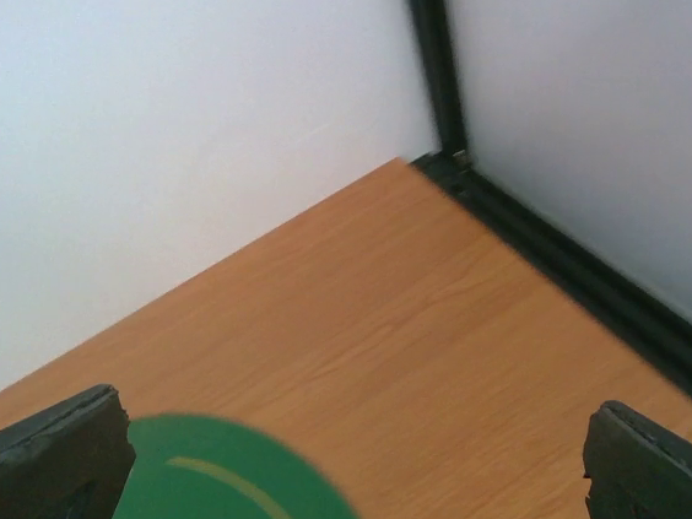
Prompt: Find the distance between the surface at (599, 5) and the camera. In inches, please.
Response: Roughly 11.2 in from the viewpoint.

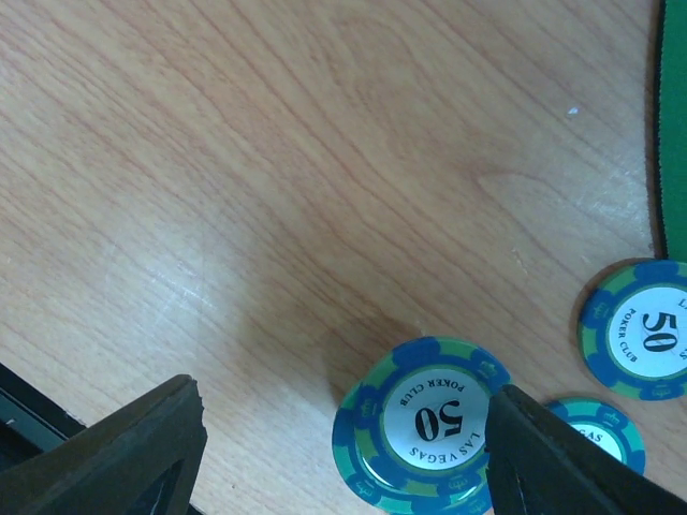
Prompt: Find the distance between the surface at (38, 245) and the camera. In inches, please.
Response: Roughly 4.4 in from the viewpoint.

